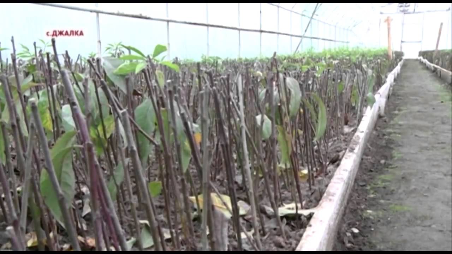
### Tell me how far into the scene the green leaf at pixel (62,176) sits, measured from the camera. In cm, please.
109.0

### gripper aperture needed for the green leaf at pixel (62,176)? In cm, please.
5.2

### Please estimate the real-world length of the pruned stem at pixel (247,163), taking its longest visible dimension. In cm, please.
31.7

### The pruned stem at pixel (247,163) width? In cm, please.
0.8

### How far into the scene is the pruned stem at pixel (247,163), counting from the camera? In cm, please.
127.3

